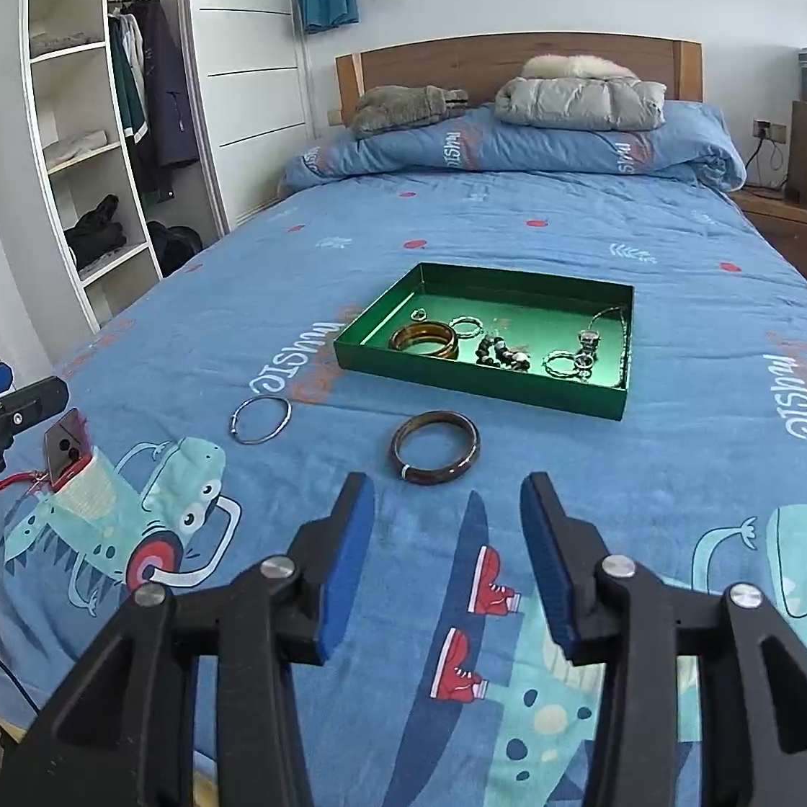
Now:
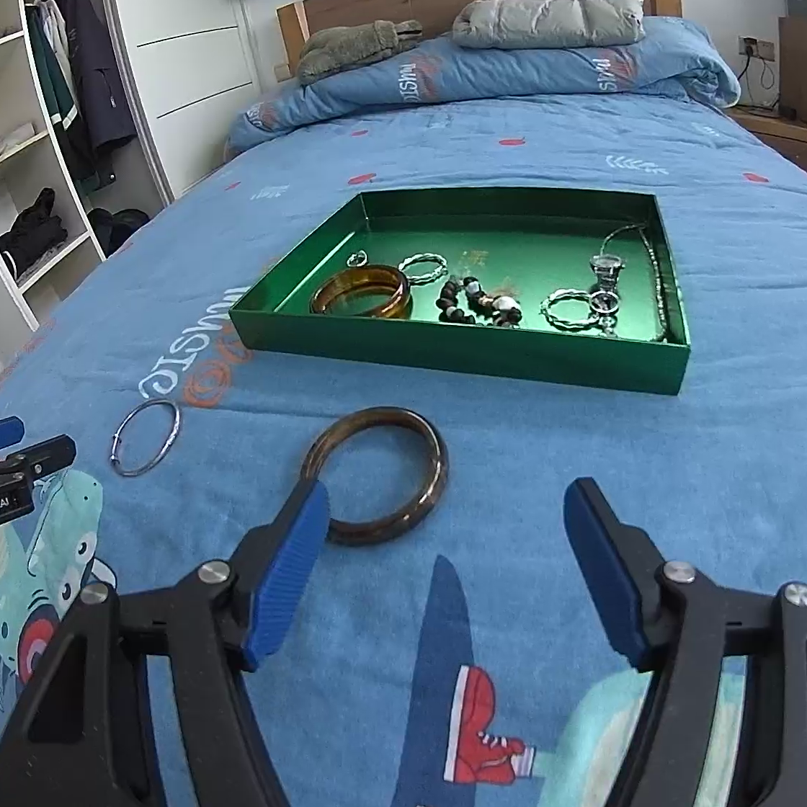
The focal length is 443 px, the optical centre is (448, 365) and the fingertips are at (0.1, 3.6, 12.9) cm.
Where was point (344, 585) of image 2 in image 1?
[416, 505]
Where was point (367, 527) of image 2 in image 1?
[431, 474]
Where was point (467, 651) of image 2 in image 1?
[486, 539]
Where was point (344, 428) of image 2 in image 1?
[416, 422]
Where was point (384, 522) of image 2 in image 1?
[441, 471]
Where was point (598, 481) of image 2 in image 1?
[551, 474]
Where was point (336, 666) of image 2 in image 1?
[409, 547]
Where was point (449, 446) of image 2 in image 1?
[481, 436]
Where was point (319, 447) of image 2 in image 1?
[401, 431]
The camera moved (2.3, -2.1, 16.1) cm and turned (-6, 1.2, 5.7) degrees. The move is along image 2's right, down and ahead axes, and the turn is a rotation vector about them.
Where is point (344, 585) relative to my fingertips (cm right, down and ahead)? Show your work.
Match in image 1: (416, 505)
Lens distortion: too large to triangulate
Depth ≈ 17.2 cm
Right of the camera ≈ -4.5 cm
Down from the camera ≈ 9.6 cm
Offset = (right, down, depth) - fingertips = (-4.5, 9.6, 17.2) - (0.1, 3.6, 12.9) = (-4.6, 6.0, 4.3) cm
Between the fingers? no
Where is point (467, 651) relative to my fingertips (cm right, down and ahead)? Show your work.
Match in image 1: (486, 539)
Lens distortion: too large to triangulate
Depth ≈ 14.4 cm
Right of the camera ≈ 0.8 cm
Down from the camera ≈ 11.0 cm
Offset = (right, down, depth) - fingertips = (0.8, 11.0, 14.4) - (0.1, 3.6, 12.9) = (0.7, 7.4, 1.5) cm
Between the fingers? no
